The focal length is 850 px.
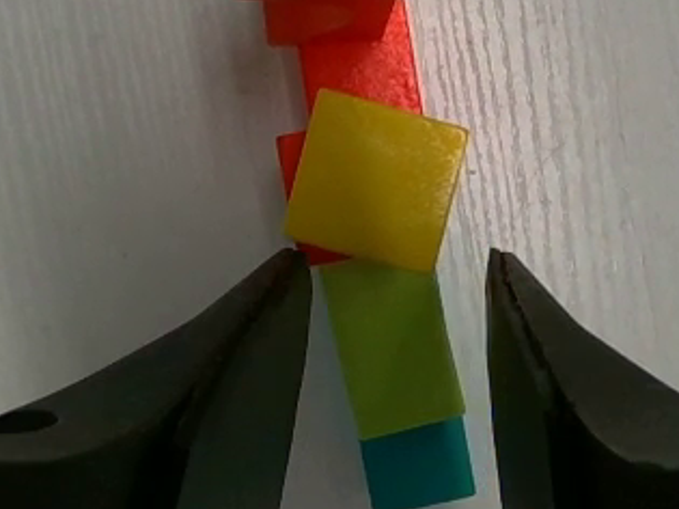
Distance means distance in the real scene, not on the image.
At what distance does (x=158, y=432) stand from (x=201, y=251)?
136 millimetres

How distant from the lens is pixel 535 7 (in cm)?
20.1

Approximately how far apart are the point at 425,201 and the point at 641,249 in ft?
0.320

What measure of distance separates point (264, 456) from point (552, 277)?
11.6 cm

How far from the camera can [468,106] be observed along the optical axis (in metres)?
0.205

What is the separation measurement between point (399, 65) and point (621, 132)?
0.210ft

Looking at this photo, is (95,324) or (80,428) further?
(95,324)

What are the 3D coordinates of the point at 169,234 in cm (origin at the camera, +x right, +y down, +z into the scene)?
(-4.1, -0.5, 21.0)

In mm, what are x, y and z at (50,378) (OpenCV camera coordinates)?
(-69, 29, 215)

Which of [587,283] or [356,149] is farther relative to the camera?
[587,283]

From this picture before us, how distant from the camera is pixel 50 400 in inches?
3.47

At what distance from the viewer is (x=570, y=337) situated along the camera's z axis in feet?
0.334

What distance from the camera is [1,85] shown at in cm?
20.6

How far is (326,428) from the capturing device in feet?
0.707

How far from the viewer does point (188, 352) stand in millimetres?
100

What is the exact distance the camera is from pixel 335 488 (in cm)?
21.8

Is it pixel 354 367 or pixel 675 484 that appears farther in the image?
pixel 354 367

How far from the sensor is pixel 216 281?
8.32 inches

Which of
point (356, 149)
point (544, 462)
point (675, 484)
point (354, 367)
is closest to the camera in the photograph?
point (675, 484)

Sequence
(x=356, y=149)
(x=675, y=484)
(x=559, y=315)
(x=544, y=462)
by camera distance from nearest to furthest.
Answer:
(x=675, y=484), (x=544, y=462), (x=559, y=315), (x=356, y=149)

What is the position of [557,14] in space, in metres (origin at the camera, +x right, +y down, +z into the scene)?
(0.054, -0.060, 0.202)

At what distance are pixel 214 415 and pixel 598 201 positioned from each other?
145mm

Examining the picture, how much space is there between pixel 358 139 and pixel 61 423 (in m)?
0.070
